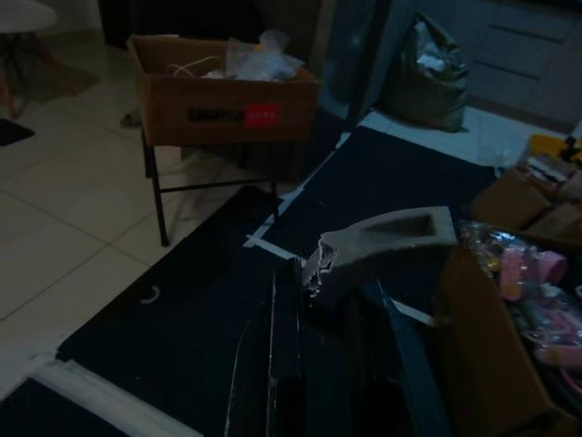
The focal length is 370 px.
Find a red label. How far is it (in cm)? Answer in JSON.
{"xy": [259, 116], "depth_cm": 95.1}
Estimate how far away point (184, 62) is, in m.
1.06
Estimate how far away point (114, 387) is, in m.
0.81
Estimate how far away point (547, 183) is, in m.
1.20
